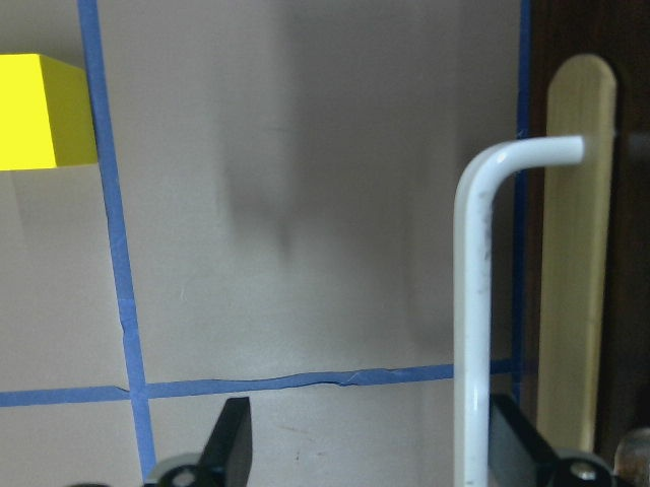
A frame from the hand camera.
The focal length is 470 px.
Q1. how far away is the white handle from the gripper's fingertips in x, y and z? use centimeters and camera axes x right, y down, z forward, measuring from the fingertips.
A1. 4.9, -8.7, 0.1

